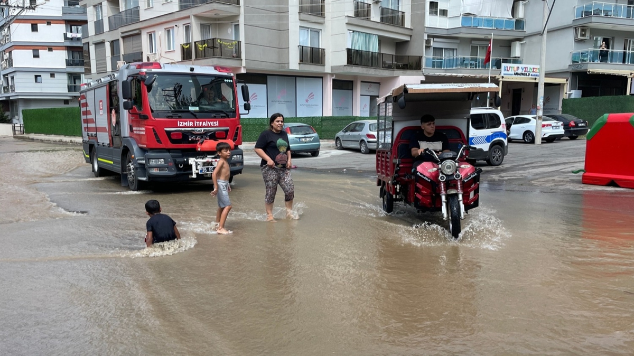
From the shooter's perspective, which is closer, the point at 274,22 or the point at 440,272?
the point at 440,272

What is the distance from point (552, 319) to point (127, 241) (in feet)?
18.3

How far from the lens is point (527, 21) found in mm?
39344

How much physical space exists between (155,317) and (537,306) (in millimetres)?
3456

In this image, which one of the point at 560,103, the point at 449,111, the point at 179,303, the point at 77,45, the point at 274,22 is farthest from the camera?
the point at 77,45

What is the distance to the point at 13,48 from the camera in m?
57.6

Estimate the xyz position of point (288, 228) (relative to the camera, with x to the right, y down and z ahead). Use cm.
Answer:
(-45, 80, 784)

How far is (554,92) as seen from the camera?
36.8m

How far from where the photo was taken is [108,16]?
123 ft

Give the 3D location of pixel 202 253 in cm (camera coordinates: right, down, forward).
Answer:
(-149, 98, 649)

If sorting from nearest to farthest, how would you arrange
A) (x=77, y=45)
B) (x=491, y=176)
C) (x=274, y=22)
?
1. (x=491, y=176)
2. (x=274, y=22)
3. (x=77, y=45)

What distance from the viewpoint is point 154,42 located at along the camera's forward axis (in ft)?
107

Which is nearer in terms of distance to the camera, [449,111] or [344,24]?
[449,111]

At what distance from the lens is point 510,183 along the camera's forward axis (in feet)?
42.2

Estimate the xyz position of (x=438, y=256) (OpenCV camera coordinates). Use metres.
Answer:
(1.50, 0.98, 6.17)

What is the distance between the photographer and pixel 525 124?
84.7 ft

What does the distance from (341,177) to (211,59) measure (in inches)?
650

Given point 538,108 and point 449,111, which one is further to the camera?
point 538,108

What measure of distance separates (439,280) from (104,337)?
130 inches

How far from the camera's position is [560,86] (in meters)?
36.2

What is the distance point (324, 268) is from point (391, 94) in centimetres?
358

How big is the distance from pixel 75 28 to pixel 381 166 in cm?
6062

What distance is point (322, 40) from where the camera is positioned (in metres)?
32.5
